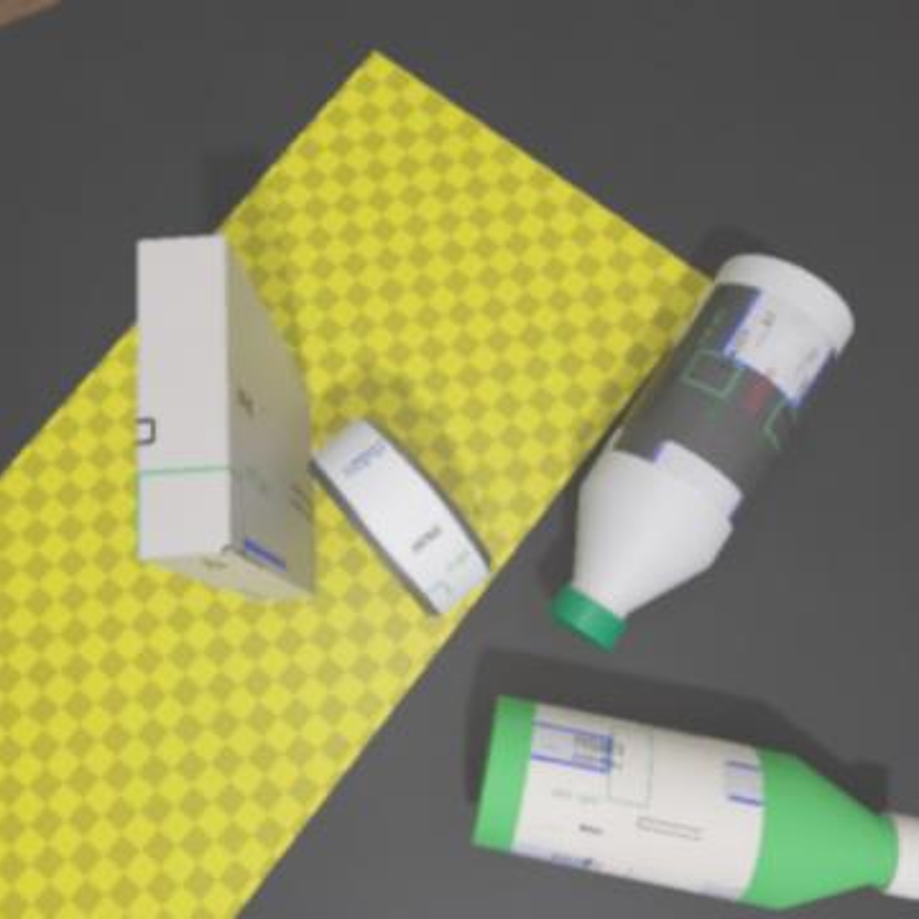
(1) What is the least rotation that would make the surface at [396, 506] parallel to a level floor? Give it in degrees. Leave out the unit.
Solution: 5
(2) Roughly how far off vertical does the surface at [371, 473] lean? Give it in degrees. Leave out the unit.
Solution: 72
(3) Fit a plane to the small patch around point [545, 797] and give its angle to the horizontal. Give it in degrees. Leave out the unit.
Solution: 8
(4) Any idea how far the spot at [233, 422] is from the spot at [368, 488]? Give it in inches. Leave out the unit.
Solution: 3.3
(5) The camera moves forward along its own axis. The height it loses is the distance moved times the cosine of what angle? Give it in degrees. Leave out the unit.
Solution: 12
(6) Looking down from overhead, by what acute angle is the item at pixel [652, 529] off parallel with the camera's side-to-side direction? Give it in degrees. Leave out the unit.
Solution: 57
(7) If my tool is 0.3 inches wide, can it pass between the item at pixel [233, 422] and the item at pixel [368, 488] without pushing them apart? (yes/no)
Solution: No
